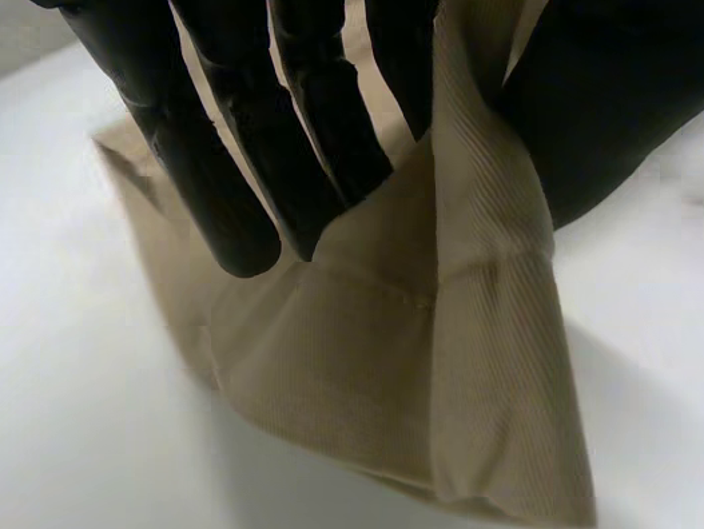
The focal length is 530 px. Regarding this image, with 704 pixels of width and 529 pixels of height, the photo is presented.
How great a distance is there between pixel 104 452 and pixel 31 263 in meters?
0.167

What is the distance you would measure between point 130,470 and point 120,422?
3.0 centimetres

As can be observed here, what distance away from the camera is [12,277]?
37.6 centimetres

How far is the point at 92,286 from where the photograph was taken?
0.362 metres

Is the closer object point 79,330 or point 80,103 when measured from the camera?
point 79,330

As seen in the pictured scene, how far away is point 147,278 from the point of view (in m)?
0.361

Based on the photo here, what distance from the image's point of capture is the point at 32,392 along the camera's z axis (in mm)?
317

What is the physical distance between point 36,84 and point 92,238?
27.5 centimetres

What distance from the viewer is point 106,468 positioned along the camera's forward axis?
28.3 cm

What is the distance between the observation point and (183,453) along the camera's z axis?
28.2cm

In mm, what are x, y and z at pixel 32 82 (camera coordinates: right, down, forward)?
(-335, -192, 568)

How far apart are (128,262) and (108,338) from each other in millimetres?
61

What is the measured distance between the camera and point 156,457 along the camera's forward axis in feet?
0.927

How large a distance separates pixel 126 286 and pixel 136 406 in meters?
0.091

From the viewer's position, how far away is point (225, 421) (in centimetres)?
29.1

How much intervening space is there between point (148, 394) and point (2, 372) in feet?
0.323

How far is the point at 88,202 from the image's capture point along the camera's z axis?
0.414 meters

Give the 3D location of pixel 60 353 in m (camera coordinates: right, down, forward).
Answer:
(-0.179, 0.055, 0.332)

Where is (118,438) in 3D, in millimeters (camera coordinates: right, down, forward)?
(-127, 95, 292)
